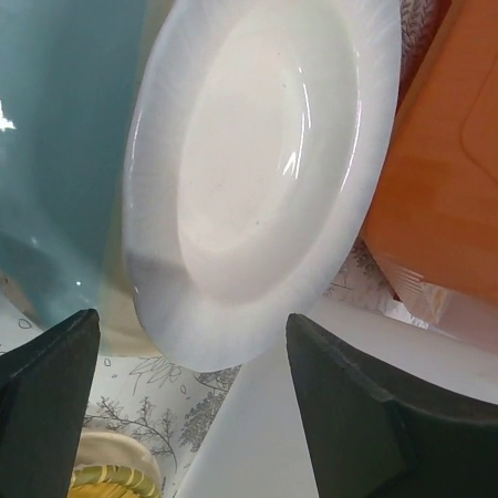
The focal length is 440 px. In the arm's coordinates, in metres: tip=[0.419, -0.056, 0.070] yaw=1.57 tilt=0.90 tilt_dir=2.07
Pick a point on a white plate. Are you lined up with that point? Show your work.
White plate: at (266, 107)
Going straight down, the gripper lands at: (173, 312)
Gap right in the picture ≈ 0.086 m
Gap up in the picture ≈ 0.058 m
Picture right, in the arm's axes = (cos(yaw), sin(yaw)) = (cos(1.57), sin(1.57)) = (0.001, 1.000)
Picture up, in the arm's axes = (-sin(yaw), cos(yaw)) = (-1.000, 0.001)
Move = gap right × picture right + gap up × picture up = 0.086 × (0.001, 1.000) + 0.058 × (-1.000, 0.001) = (-0.058, 0.086) m
Target = tip + move = (0.419, -0.056) + (-0.058, 0.086) = (0.361, 0.030) m
Distance to move = √((-0.058)² + 0.086²) = 0.104 m
Lined up (within 0.02 m)? 0.104 ≥ 0.02, so no
